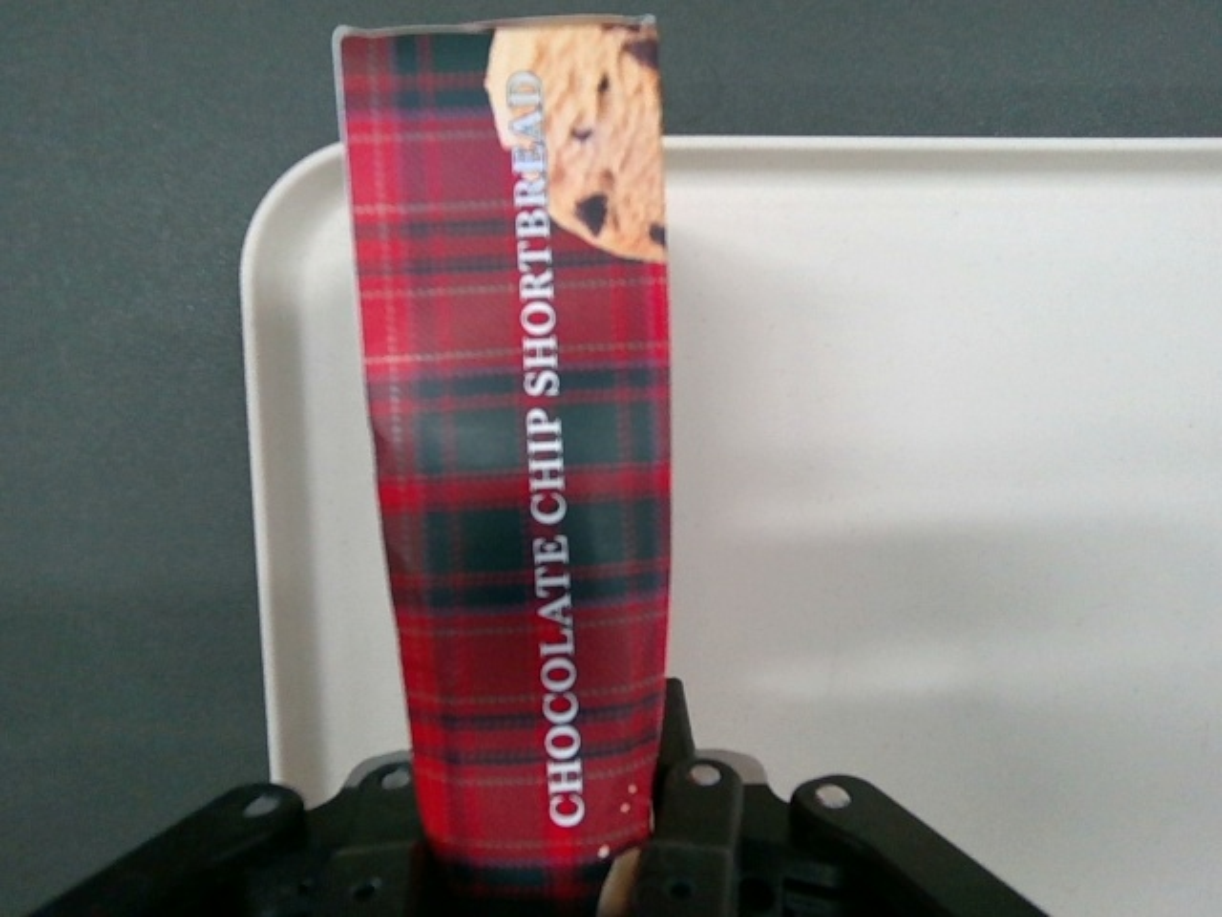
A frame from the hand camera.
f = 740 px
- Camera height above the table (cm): 19.7
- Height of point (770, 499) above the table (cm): 0.0
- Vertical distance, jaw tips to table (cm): 3.7
